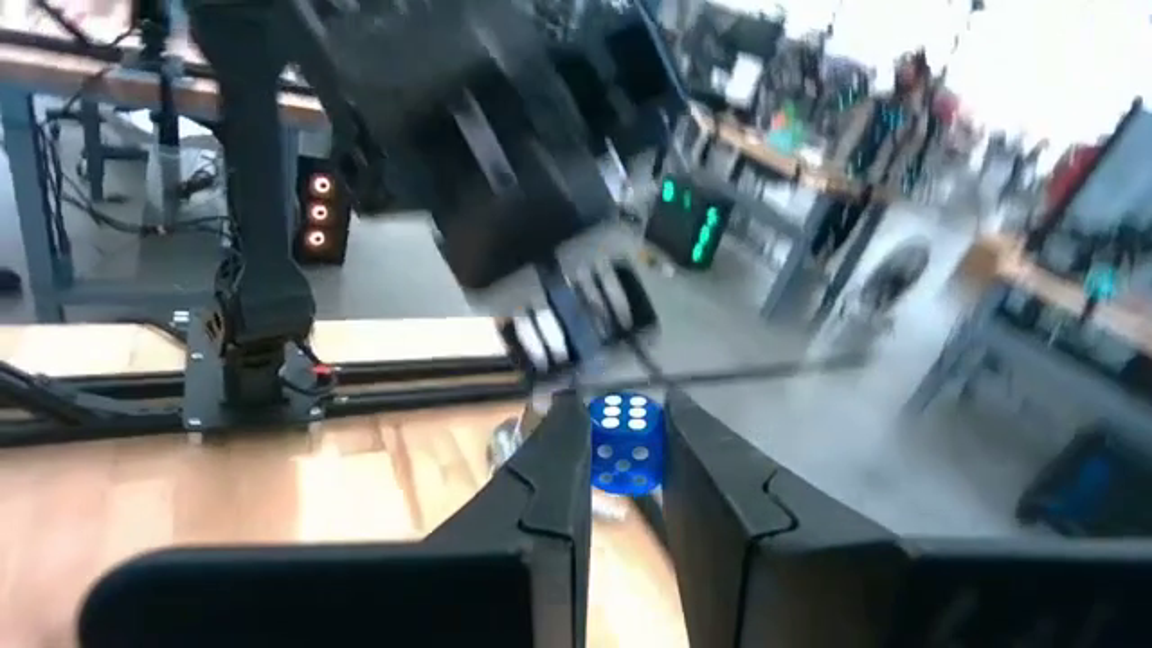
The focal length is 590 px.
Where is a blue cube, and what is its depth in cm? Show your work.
Pixel: (625, 413)
Edge pixels: (626, 393), (626, 494)
Apparent span = 494 - 393 = 101 px
Actual span ≈ 1.7 cm
Depth = focal length * actual span / apparent span = 590 * 1.7 / 101 = 9.9 cm
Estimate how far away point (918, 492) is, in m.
2.462
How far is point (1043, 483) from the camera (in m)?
2.634
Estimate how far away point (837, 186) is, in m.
3.237
